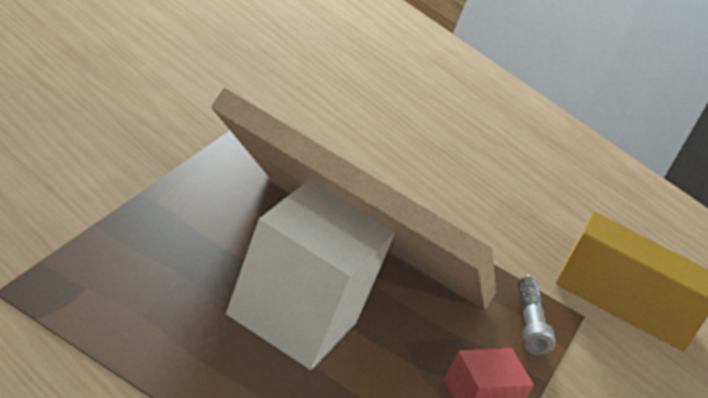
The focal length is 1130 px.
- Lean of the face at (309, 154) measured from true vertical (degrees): 42
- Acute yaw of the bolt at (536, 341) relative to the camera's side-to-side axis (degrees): 90
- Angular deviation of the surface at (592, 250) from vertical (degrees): 0
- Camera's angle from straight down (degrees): 56
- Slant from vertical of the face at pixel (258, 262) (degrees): 0
